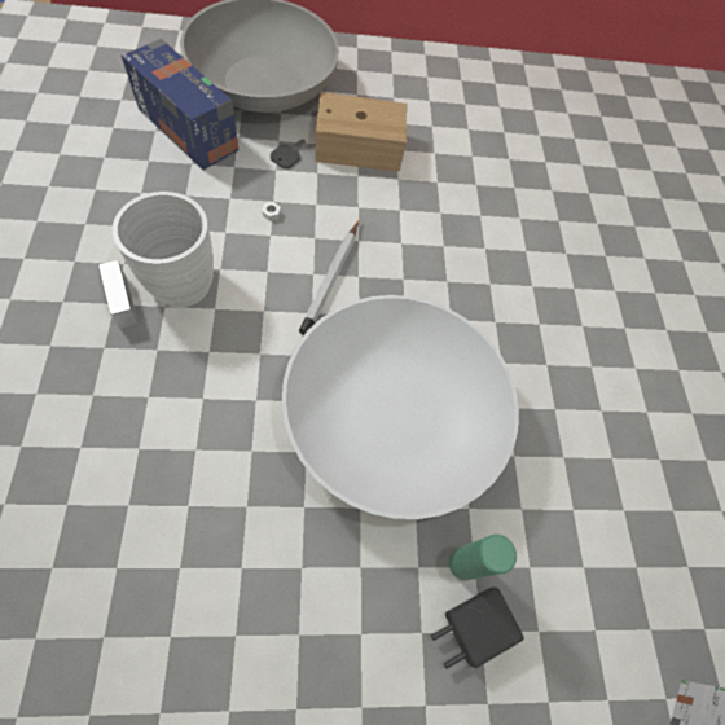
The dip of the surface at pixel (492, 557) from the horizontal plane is 1°.
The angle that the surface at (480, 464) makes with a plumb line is 40°.
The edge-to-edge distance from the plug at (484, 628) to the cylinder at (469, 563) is 0.011 m.
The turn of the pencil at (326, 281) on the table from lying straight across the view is 70°.
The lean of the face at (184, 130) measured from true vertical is 0°.
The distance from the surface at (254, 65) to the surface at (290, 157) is 0.149 m.
